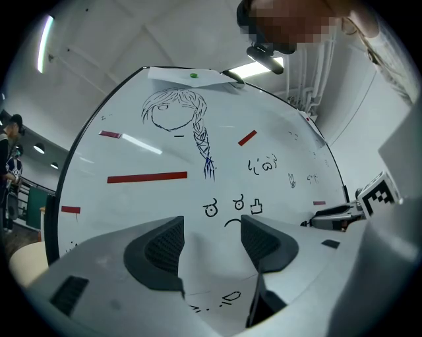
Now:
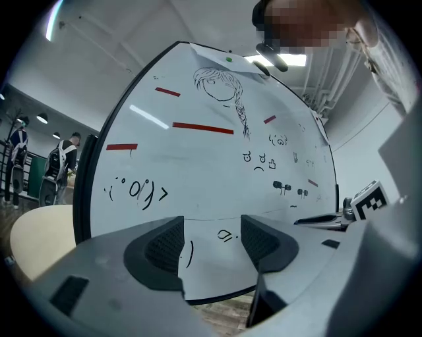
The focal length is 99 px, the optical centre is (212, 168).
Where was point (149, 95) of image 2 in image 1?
[93, 141]
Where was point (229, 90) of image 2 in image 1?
[186, 112]
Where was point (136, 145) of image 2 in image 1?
[79, 208]
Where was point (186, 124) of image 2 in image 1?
[123, 177]
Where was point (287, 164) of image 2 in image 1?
[282, 194]
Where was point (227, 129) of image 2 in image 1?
[178, 173]
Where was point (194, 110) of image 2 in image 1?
[134, 153]
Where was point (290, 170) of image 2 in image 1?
[287, 199]
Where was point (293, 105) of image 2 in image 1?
[278, 111]
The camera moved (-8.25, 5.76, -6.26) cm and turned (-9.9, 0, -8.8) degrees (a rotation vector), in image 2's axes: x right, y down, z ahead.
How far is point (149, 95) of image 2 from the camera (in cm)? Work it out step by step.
In image 1: (93, 141)
Lens distortion: too large to triangulate
Estimated depth ≈ 17.0 cm
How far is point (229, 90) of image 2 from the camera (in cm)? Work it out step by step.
In image 1: (186, 112)
Lens distortion: too large to triangulate
Estimated depth ≈ 24.1 cm
